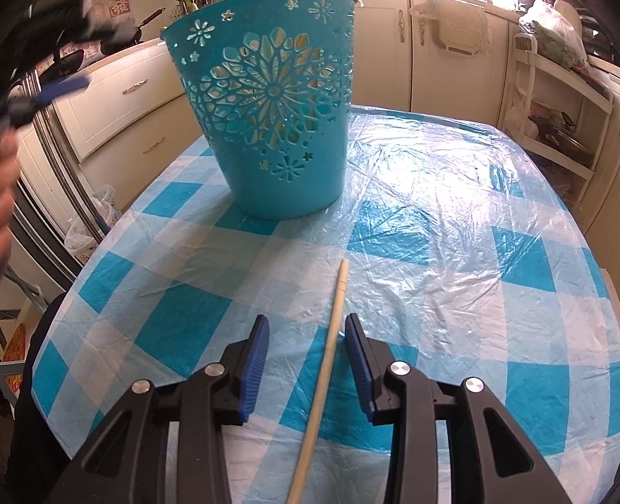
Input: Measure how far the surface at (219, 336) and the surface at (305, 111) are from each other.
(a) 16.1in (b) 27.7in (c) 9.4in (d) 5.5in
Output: d
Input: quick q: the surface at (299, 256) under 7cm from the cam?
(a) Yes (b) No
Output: b
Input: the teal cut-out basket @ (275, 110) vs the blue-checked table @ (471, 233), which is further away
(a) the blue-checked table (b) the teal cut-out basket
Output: a
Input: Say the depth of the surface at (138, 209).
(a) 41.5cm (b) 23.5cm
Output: b
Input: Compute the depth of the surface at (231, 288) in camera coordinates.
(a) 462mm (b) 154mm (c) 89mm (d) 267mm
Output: b
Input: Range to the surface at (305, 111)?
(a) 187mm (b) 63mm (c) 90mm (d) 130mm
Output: d
